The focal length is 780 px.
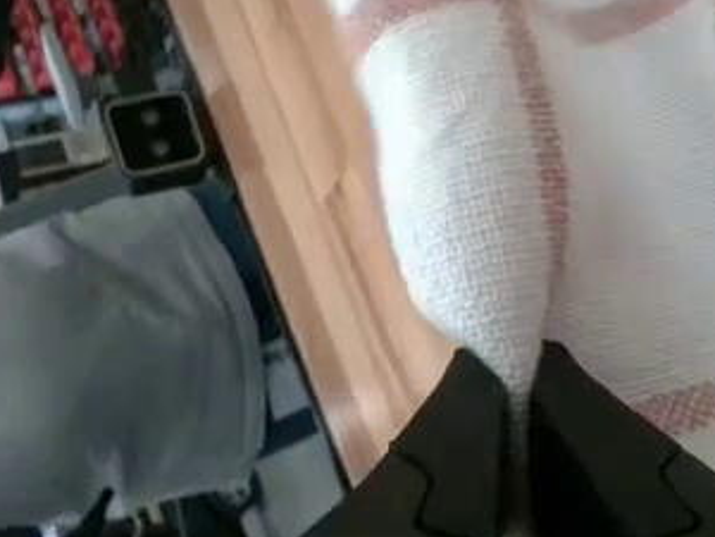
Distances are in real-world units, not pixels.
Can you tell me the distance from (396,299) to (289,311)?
0.13 metres

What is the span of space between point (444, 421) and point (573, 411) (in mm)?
14

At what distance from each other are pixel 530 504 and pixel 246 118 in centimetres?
32.0

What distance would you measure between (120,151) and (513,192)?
0.36 m

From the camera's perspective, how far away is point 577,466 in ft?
0.23

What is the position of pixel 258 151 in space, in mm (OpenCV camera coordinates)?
(-46, -57, 380)

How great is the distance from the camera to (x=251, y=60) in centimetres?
35.6

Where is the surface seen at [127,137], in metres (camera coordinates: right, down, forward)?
(-0.120, -0.070, 0.423)

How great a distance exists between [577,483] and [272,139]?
304 millimetres

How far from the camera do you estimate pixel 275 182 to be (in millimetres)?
373

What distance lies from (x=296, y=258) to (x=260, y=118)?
68 millimetres

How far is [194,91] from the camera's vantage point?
0.44m

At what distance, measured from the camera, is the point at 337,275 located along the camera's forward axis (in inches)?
13.24

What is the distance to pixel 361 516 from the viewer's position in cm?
6.2

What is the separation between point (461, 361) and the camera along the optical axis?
98 millimetres

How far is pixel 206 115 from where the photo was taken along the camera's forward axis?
0.43 meters

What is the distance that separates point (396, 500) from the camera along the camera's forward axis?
0.06m

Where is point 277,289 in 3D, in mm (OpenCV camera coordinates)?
(-41, 11, 415)
